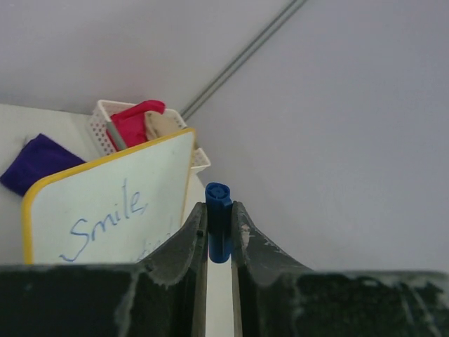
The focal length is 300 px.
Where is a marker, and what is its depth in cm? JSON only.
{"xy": [219, 203], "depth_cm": 13.7}
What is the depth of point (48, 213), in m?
0.280
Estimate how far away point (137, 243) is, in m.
0.469
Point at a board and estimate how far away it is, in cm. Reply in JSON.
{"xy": [104, 208], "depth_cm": 36.2}
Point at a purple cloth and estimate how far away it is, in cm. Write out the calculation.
Location: (44, 158)
Opposite edges: (0, 181), (63, 147)
Span in the image = √((63 − 0)² + (181 − 147)²) = 72 px
Actual span ≈ 13.1 cm
Depth = focal length × actual span ÷ span in the image = 300 × 13.1 ÷ 72 = 54.6 cm
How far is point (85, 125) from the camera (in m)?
0.722
